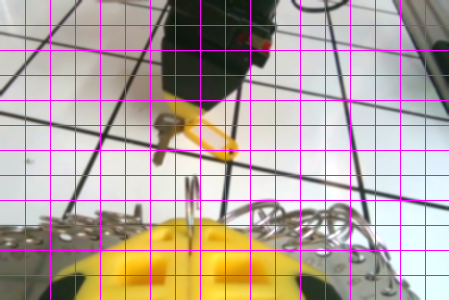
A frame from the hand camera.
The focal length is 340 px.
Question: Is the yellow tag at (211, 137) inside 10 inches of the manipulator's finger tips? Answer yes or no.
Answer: Yes

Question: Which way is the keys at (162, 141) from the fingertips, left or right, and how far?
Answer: 0.8 inches left

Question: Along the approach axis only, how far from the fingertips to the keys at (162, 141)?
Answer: 6.4 inches

